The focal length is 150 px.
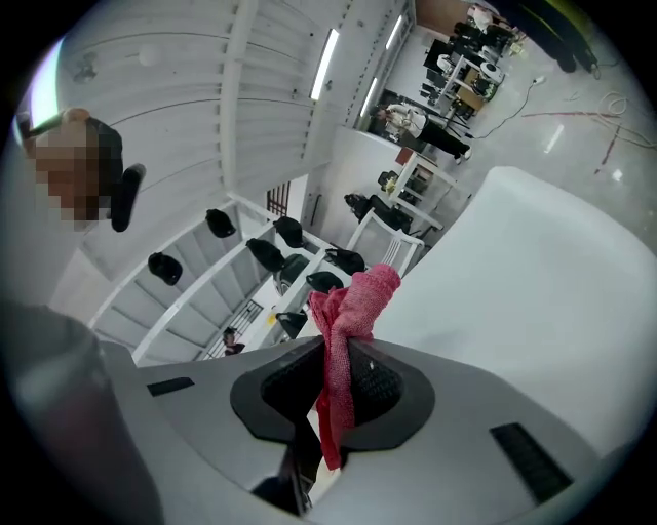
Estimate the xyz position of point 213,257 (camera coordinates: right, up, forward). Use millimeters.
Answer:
(-1085, 34, 1159)

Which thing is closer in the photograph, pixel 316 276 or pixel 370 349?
pixel 370 349

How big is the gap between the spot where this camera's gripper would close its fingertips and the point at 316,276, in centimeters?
70.9

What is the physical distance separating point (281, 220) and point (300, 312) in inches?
31.50

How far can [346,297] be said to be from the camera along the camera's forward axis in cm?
10.9

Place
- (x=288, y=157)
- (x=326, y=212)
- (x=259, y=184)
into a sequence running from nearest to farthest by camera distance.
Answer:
(x=259, y=184) → (x=288, y=157) → (x=326, y=212)

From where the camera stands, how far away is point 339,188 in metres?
4.481

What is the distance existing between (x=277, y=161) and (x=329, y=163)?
6.622 ft

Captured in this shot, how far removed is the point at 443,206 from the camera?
1.933m

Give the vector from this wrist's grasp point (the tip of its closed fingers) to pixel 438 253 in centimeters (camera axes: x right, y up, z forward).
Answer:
(27.3, 7.4, 25.0)

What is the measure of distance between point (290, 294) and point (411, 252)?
0.943m

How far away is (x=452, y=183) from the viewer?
1366 millimetres

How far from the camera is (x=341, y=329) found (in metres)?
0.097

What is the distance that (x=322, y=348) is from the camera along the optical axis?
0.096 meters

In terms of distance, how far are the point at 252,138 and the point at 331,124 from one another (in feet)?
8.031

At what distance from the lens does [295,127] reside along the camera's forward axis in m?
2.377

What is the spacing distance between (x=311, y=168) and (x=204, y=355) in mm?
3989

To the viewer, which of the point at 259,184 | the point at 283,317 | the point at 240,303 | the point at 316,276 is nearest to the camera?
the point at 283,317

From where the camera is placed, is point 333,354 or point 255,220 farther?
point 255,220

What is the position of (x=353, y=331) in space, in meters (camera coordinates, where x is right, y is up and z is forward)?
(0.012, -0.047, 0.098)

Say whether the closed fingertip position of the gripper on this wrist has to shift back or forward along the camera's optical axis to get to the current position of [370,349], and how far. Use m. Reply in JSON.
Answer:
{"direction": "back", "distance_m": 0.023}

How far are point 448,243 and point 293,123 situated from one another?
3360 mm

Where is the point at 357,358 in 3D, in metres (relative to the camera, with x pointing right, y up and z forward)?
(0.014, -0.061, 0.088)

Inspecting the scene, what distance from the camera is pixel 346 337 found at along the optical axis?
98 mm

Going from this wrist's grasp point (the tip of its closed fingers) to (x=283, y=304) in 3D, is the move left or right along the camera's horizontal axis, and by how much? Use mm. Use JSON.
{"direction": "left", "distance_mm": 246}

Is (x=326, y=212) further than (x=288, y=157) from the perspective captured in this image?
Yes

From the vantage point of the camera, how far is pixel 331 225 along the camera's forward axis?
539.4 centimetres
